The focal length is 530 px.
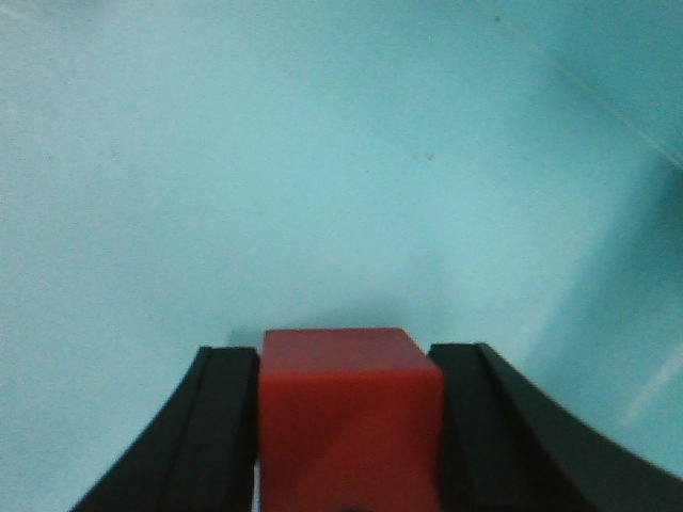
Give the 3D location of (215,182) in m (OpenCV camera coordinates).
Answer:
(-0.034, -0.015, 0.141)

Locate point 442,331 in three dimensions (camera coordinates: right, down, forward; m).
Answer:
(0.030, 0.028, 0.155)

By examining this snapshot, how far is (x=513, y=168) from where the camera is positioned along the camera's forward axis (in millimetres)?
154

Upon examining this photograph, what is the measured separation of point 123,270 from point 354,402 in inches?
2.99

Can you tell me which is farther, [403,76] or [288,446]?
[403,76]

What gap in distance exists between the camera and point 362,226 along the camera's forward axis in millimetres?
149

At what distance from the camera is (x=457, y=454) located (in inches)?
3.47

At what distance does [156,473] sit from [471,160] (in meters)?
0.114

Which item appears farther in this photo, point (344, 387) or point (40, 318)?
point (40, 318)

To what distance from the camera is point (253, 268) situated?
145 millimetres

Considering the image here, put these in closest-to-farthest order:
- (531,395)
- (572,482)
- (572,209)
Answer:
(572,482) < (531,395) < (572,209)

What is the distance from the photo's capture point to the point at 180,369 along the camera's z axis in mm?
142

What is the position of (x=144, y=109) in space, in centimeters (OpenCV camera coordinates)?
(-5.0, -3.3, 13.6)

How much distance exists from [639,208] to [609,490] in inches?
4.52

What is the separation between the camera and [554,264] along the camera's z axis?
0.522 ft

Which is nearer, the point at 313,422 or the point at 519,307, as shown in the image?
the point at 313,422

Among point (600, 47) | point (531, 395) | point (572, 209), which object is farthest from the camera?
point (572, 209)

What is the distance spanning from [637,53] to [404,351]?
9.1 centimetres

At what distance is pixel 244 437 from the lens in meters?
0.091

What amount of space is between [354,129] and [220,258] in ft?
0.167

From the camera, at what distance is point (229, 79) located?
139mm

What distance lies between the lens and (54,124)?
0.133 m
